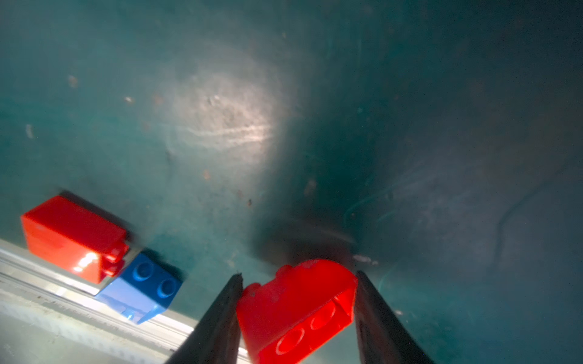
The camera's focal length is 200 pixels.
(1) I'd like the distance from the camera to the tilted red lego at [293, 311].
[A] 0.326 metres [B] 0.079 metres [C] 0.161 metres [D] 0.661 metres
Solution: B
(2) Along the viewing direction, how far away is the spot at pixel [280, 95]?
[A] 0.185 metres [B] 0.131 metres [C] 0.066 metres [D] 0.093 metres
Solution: C
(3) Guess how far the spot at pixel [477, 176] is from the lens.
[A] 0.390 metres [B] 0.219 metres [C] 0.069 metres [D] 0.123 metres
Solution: C
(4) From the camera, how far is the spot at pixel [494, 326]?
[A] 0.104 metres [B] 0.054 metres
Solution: A
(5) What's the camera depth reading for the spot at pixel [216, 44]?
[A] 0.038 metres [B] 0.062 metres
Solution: B
